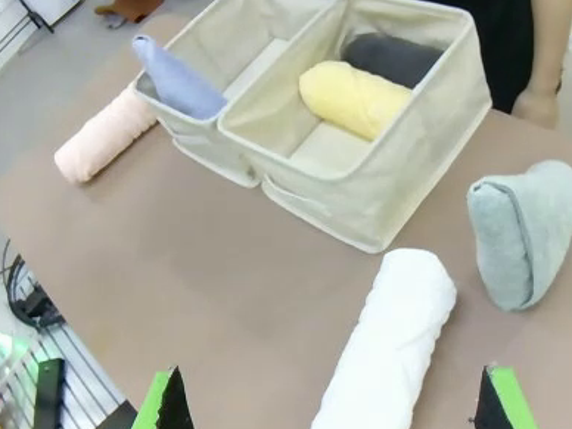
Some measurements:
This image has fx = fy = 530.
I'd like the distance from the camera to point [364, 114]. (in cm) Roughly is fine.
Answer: 66
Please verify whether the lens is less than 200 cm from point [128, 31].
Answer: No.
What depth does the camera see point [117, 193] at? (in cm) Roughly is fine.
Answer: 89
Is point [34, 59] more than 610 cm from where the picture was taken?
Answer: No.
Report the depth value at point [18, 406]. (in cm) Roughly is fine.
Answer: 92
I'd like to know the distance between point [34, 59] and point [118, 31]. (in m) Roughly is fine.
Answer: 0.89
